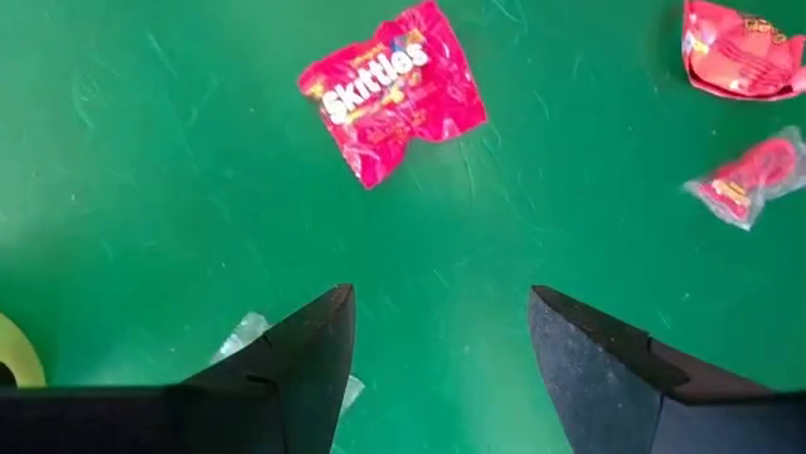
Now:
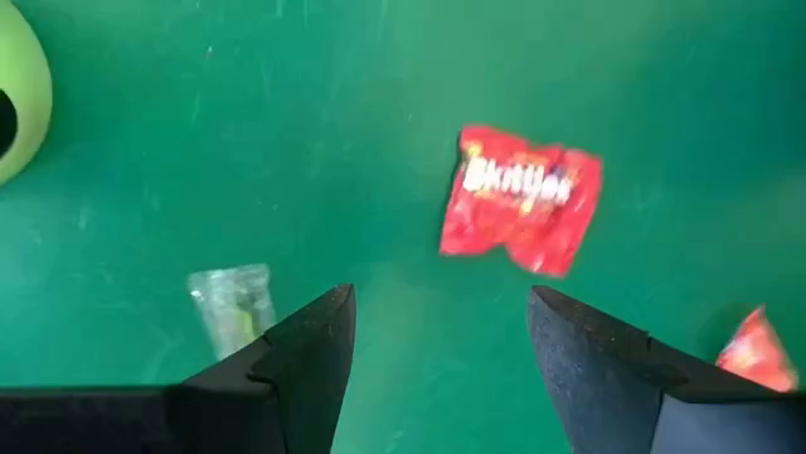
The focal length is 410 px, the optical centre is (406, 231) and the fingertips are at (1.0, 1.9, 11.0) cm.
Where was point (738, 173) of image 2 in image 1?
out of view
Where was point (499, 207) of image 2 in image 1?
[376, 115]
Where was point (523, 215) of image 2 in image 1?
[400, 103]
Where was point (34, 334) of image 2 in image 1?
out of view
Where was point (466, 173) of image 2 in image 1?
[328, 111]
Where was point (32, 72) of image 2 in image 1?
out of view
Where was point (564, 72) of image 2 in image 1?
out of view
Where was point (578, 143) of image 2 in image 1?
[400, 9]
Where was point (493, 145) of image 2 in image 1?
[327, 73]
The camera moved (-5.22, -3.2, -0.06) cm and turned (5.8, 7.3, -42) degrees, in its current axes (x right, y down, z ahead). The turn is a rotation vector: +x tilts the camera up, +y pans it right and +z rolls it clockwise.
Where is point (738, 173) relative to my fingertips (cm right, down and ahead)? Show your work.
Same point in image 1: out of view, so can't triangulate
Depth ≈ 23.6 cm
Right of the camera ≈ 19.4 cm
Down from the camera ≈ -3.4 cm
From the fingertips = (right, down, depth) − fingertips = (19.4, -3.4, 23.6) − (1.0, 1.9, 11.0) = (18.4, -5.3, 12.6) cm
Between the fingers? no
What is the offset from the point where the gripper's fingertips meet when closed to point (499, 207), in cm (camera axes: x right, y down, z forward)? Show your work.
Same point in image 1: (376, 115)
Lens distortion: small
Corrected for the turn = (376, 115) rotated by (-5.8, -7.3, 42) degrees = (399, 146)
Shift in x = 399 − 499 = -100 px
Pixels from centre = 399 − 406 = -7 px
Depth = (focal length × move right − pixels from centre × move ahead) ÷ shift = (410 × (-5.22) − (-7) × (-0.06)) ÷ (-100) = (-2140.2 − 0.42) ÷ (-100) = -2140.62 ÷ (-100) = 21.4 cm
Right of the camera = (x − centre x) × depth ÷ focal length = (499 − 406) × 21.4 ÷ 410 = 4.9 cm
Down from the camera = (y − centre y) × depth ÷ focal length = (207 − 231) × 21.4 ÷ 410 = -1.3 cm
From the fingertips = (right, down, depth) − fingertips = (4.9, -1.3, 21.4) − (1.0, 1.9, 11.0) = (3.9, -3.2, 10.4) cm
Between the fingers? no
